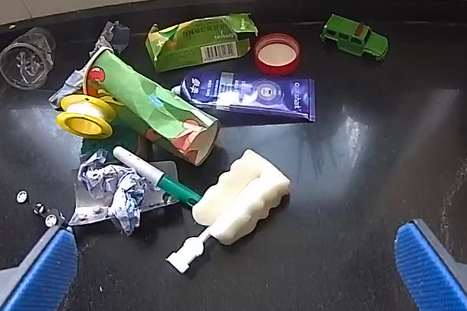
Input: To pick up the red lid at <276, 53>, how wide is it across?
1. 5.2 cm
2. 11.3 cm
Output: 1
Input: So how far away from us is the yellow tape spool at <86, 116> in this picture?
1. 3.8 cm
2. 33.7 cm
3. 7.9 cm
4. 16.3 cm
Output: 2
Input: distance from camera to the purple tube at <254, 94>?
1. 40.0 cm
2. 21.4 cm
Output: 1
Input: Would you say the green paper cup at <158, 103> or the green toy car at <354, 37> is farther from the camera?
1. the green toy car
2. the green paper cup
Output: 1
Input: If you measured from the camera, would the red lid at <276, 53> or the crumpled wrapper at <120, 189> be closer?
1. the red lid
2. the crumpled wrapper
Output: 2
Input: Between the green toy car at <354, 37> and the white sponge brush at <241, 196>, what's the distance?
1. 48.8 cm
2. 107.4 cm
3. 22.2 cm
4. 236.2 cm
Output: 3
